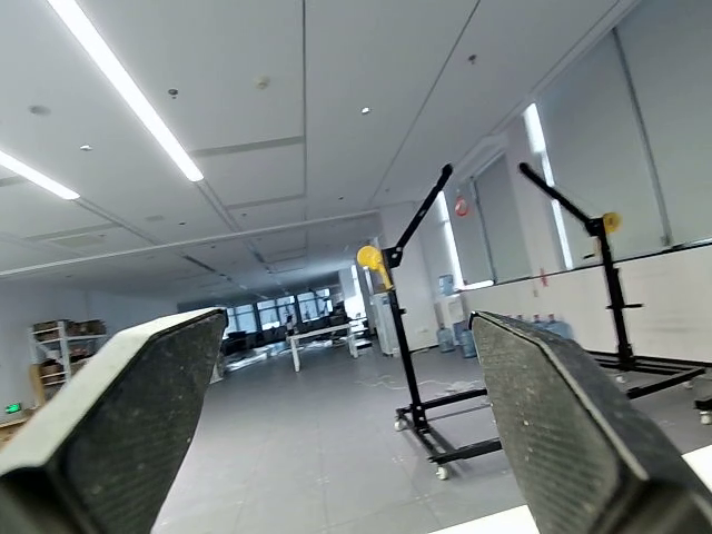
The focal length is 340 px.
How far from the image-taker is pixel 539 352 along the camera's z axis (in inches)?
2.52

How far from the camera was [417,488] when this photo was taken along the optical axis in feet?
5.566

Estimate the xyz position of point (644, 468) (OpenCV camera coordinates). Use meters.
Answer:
(0.037, 0.023, 0.043)

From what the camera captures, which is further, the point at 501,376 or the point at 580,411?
the point at 501,376

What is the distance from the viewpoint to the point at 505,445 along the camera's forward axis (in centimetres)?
8.0

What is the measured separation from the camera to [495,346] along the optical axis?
8.2 cm

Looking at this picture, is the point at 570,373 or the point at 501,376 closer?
the point at 570,373

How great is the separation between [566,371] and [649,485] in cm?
1.9

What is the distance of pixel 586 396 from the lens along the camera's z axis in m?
0.053

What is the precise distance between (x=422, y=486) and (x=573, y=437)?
1.939 m

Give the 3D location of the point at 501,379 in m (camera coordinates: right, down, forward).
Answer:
(0.035, 0.021, 0.080)

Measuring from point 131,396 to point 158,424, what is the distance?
1.1 cm

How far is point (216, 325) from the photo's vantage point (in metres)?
0.092

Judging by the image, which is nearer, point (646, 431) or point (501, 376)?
point (646, 431)

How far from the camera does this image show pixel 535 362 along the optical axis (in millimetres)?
65

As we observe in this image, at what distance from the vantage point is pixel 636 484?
4.3 centimetres

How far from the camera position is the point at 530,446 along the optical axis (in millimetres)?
68

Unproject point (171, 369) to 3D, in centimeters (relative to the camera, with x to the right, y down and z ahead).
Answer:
(-3.8, 1.6, 7.0)

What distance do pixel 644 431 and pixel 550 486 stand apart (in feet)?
0.069

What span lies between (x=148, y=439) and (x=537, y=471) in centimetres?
7.4

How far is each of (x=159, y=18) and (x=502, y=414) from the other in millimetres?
2181
